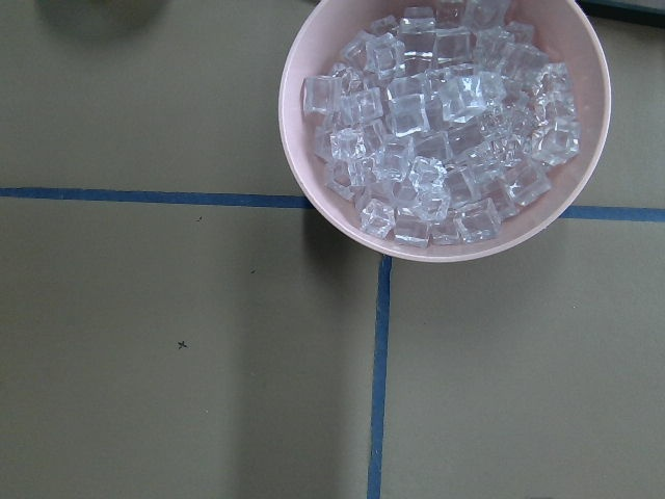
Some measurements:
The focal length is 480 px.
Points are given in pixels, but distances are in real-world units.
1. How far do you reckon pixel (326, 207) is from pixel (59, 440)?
31.5 cm
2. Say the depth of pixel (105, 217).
42.3 cm
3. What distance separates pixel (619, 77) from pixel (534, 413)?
27.7 cm
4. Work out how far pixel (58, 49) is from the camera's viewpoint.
43.8 cm
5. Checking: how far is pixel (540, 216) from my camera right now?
30.4 cm
